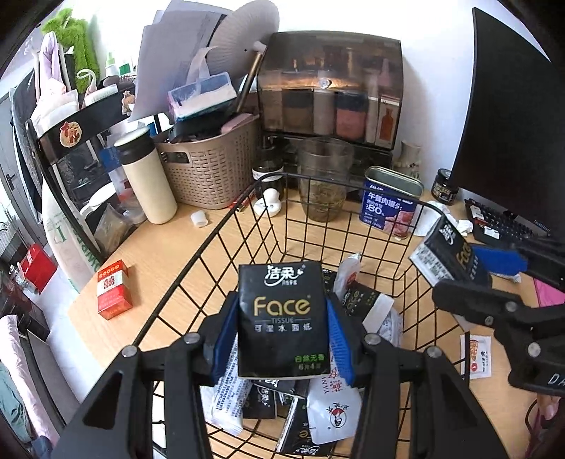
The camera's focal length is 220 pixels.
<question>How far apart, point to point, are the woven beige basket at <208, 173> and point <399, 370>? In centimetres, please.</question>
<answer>Approx. 34.5 cm</answer>
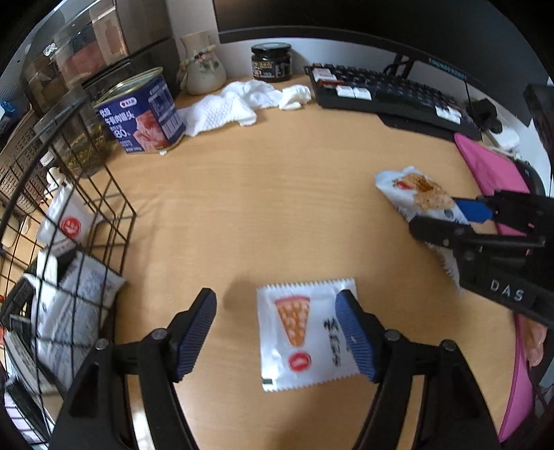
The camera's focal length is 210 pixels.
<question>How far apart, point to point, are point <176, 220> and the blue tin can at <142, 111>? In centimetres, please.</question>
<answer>Approx. 11.8 cm</answer>
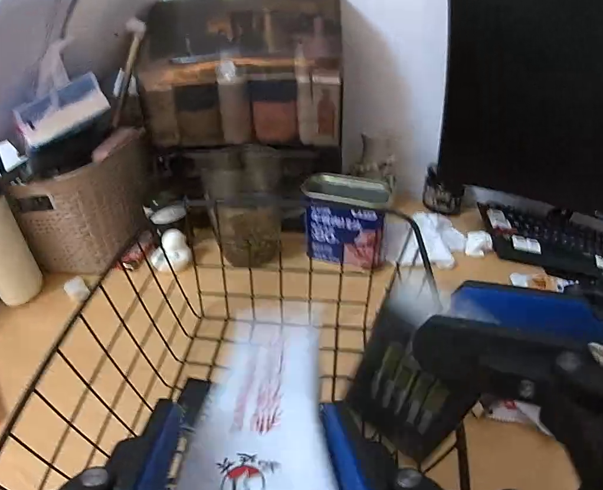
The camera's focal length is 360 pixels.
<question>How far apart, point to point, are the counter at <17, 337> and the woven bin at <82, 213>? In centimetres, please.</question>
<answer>Approx. 16.3 cm</answer>
